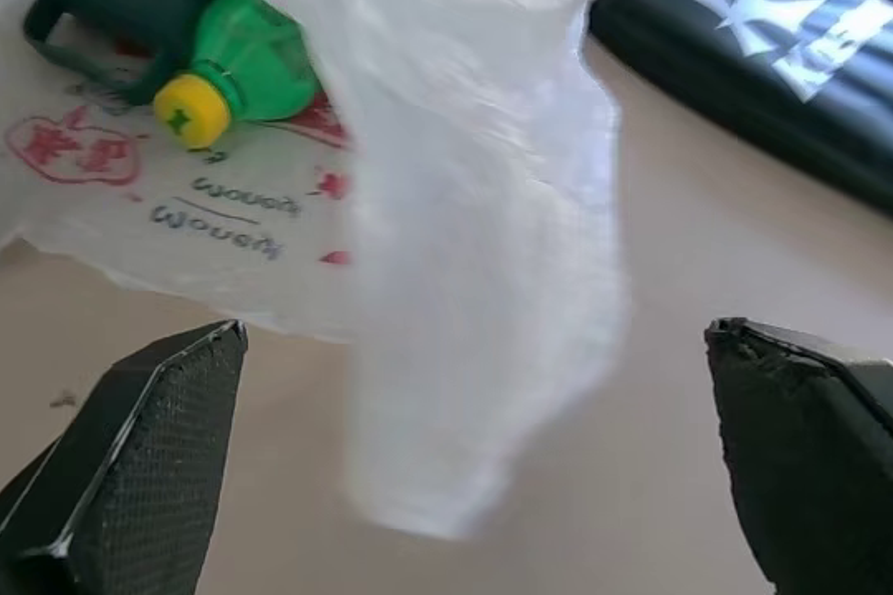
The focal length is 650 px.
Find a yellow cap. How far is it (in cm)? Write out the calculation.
Pixel: (192, 111)
Edge pixels: (172, 129), (215, 90)
Apparent span = sqrt((215 - 172)^2 + (129 - 90)^2) = 58 px
Real span ≈ 2.4 cm
Distance from the camera = focal length * real span / apparent span = 650 * 2.4 / 58 = 26.9 cm
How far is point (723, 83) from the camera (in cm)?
39.7
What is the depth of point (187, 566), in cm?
7.6
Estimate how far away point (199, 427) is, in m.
0.083
